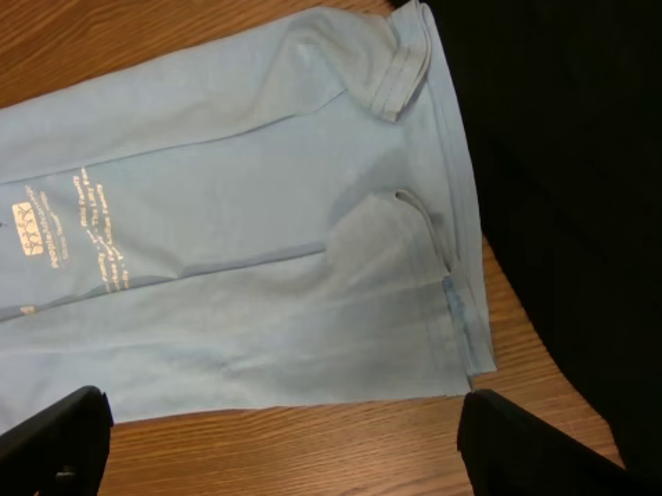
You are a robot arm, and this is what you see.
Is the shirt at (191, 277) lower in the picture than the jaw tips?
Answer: No
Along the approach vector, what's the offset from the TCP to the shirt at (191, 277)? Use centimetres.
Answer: About 21.0 cm
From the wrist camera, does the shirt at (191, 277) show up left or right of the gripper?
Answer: Left
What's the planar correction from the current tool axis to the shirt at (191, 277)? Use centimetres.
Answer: Left: 6.7 cm and down: 8.1 cm
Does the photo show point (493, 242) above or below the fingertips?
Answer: Above
